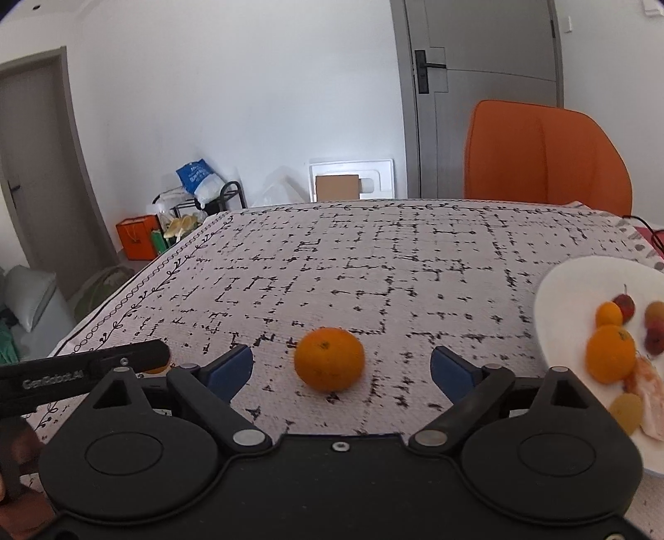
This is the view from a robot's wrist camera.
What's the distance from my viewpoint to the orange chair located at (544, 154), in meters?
0.573 meters.
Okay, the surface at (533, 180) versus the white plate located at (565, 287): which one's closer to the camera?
The white plate located at (565, 287).
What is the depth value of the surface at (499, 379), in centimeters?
7.9 centimeters.
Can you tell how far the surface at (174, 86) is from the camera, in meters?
1.504 meters.
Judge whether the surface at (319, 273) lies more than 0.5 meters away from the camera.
Nope.
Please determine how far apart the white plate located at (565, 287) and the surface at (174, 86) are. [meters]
2.181 meters.
